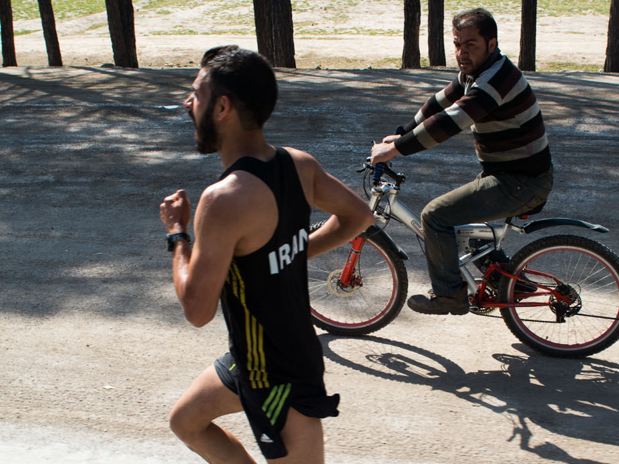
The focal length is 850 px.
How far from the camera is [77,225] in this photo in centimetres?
772

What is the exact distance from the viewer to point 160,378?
4787 millimetres

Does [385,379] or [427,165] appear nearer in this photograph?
[385,379]

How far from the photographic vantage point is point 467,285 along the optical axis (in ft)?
16.5

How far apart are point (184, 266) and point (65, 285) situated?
13.2 ft

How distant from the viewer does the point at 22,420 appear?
172 inches

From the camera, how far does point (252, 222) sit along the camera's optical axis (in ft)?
8.12

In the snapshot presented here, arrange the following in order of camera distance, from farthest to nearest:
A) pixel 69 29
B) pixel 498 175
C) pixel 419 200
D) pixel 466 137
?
pixel 69 29, pixel 466 137, pixel 419 200, pixel 498 175

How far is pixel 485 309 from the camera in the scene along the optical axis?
506 cm

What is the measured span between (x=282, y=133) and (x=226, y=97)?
8.53m

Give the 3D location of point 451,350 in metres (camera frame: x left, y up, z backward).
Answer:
(-0.87, -0.72, -5.10)

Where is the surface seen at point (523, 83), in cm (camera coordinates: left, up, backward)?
(-116, 80, -461)

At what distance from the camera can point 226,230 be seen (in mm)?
2432

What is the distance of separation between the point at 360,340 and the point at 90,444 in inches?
75.7

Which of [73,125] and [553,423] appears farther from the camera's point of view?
[73,125]

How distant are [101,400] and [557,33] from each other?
32050mm

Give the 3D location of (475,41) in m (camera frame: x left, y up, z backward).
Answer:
(-0.88, 1.01, -4.56)

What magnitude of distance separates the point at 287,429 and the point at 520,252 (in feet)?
8.79

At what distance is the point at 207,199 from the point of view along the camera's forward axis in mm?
2439

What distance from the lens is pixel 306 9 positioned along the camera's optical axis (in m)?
46.6

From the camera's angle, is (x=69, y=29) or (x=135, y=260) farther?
(x=69, y=29)

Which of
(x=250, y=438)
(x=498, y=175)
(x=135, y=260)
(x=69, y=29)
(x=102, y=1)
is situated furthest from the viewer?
(x=102, y=1)

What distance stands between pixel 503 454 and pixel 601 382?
104cm
